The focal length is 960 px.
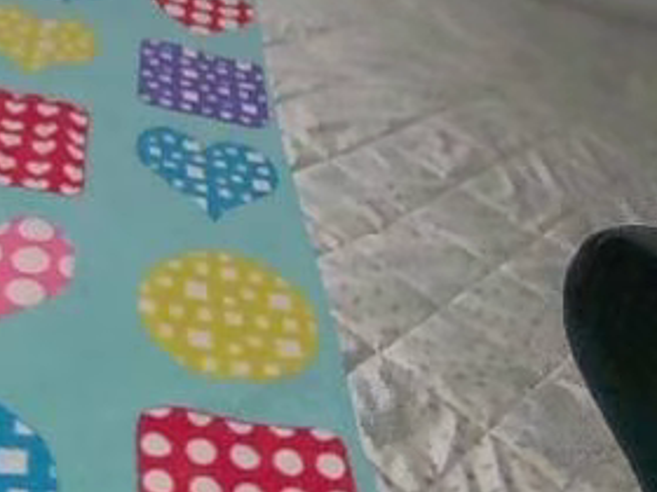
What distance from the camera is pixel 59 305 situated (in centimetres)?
62.1

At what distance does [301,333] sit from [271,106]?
33.0 centimetres

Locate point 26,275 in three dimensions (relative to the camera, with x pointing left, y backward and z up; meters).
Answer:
(0.205, -0.631, -0.020)

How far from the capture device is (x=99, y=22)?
95.4 centimetres

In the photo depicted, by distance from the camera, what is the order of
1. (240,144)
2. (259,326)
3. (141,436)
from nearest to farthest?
(141,436) → (259,326) → (240,144)

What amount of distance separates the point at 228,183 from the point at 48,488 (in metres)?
0.36

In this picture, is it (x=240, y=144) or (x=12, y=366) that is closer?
(x=12, y=366)

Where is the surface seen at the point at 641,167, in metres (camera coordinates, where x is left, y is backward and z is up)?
(-0.358, -1.148, 0.093)

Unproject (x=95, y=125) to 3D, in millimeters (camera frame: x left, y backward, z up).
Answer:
(202, -805, 105)

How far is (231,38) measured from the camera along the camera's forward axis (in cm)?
103.8

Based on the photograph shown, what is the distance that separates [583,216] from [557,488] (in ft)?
1.30

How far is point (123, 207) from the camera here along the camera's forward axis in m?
0.73

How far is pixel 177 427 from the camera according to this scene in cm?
57.8

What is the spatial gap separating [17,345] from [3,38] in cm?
39.7

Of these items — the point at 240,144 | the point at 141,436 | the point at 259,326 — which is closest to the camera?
the point at 141,436

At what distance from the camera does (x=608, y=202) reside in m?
1.04

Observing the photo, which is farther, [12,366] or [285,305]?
[285,305]

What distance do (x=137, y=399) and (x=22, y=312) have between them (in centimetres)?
9.7

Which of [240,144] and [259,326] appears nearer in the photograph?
[259,326]

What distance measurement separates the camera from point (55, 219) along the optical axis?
0.69 meters

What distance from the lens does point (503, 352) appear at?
766mm

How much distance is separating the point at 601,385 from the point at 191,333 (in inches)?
22.09

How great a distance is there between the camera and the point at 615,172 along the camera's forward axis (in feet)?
3.65
